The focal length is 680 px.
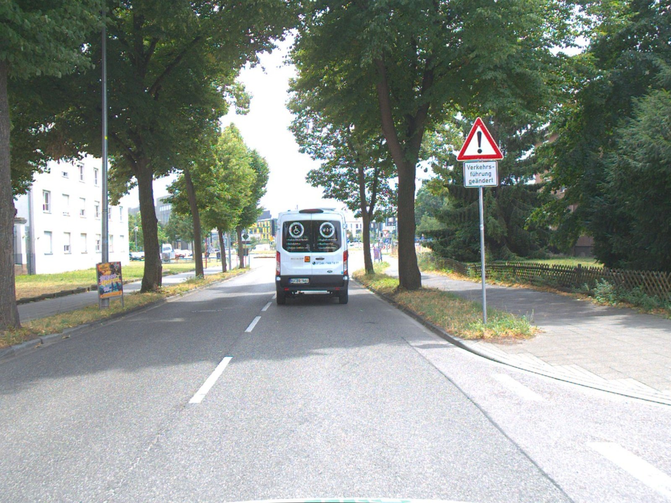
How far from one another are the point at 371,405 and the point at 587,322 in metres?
6.94

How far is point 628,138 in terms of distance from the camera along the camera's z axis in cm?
1485

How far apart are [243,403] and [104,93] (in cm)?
1327

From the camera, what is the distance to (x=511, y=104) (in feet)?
57.0

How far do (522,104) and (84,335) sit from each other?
1212cm

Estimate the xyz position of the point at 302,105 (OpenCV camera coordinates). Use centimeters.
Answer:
(-159, -672, 3261)

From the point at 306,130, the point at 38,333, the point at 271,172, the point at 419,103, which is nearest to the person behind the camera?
the point at 38,333

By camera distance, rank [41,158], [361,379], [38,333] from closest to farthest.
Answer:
[361,379], [38,333], [41,158]

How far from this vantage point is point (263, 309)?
17.6 meters

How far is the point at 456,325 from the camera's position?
462 inches

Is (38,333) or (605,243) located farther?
(605,243)

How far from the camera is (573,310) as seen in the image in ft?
46.9

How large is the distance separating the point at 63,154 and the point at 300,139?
14312 mm

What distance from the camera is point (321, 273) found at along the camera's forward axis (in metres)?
17.5

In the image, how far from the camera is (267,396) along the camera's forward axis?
23.1 feet

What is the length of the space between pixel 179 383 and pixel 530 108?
1485 centimetres

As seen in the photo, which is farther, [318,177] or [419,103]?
[318,177]

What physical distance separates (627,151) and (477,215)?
29.7 metres

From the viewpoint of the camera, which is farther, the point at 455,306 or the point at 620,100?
the point at 620,100

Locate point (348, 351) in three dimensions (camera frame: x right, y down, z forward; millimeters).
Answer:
(196, 1441, 10296)

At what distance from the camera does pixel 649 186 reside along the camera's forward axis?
14524 mm

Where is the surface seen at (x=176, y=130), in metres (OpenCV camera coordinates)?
(-5.22, -3.78, 22.13)

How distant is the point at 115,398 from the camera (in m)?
7.07
